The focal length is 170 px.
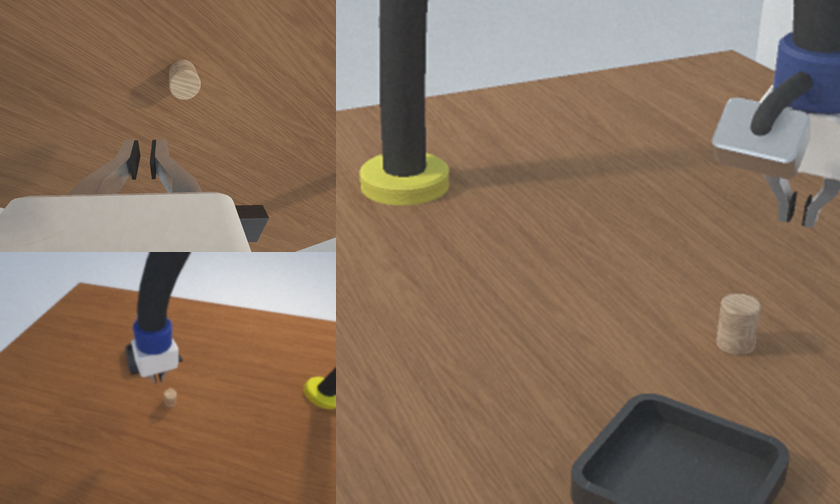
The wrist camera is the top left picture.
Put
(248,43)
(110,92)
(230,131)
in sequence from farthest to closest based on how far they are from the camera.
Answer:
1. (230,131)
2. (110,92)
3. (248,43)

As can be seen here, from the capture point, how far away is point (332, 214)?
39.1cm

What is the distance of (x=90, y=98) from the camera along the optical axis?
0.222 meters

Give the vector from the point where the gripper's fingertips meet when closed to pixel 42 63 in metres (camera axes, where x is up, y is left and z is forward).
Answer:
(0.085, 0.129, 0.084)

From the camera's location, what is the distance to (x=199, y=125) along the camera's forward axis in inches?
9.73

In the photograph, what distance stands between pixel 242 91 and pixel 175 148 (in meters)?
0.127

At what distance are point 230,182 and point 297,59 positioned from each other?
0.224 meters

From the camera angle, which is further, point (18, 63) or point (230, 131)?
point (230, 131)

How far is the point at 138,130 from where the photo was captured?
251mm

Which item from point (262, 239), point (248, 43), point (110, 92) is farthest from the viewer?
point (262, 239)

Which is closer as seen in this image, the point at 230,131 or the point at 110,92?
the point at 110,92

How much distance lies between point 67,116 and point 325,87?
13.34 inches

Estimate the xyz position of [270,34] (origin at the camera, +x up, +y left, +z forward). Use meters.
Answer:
(0.096, -0.107, 0.180)

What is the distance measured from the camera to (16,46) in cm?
18.5

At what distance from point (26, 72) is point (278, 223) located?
57.0 cm

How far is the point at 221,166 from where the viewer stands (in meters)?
0.297

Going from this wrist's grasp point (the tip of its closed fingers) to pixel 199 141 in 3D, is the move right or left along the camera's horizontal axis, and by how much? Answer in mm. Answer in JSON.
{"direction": "right", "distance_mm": 62}

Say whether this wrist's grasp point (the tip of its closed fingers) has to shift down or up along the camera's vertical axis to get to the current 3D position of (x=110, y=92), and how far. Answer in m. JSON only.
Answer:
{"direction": "up", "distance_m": 0.057}

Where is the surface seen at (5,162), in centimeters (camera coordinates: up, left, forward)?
(-6.3, 27.4, 29.1)

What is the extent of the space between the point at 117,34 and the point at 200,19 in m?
0.086

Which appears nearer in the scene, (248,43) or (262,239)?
(248,43)

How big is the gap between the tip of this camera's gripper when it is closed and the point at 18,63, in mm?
197

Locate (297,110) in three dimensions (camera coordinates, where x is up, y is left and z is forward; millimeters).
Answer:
(21, -175, 233)

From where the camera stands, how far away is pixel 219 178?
0.315 meters

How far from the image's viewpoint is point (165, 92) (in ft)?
0.712

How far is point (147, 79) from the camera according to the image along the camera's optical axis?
20.8 centimetres

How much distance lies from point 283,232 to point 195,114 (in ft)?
1.445
